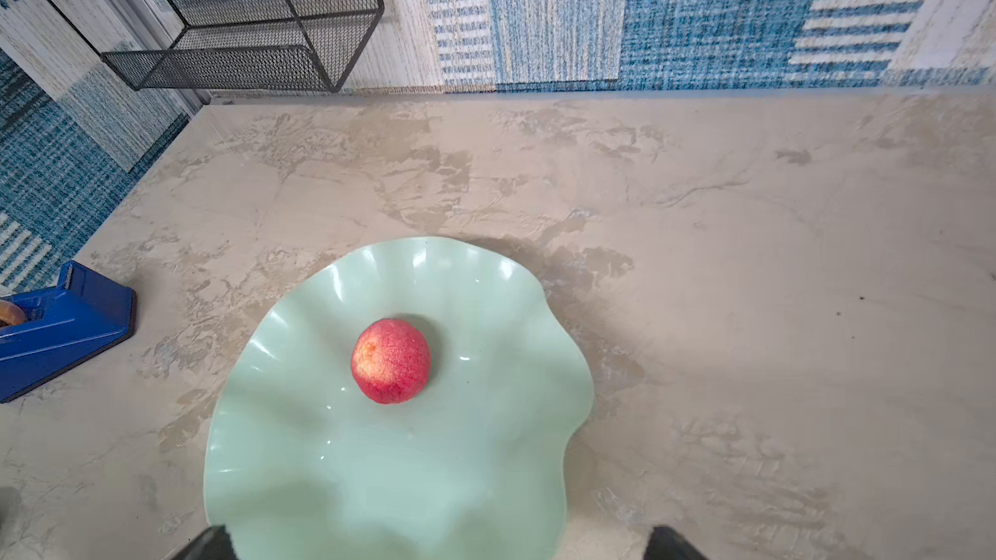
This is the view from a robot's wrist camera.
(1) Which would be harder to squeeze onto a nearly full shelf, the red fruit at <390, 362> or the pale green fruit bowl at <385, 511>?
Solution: the pale green fruit bowl
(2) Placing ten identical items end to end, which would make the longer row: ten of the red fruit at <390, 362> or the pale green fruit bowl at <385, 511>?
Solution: the pale green fruit bowl
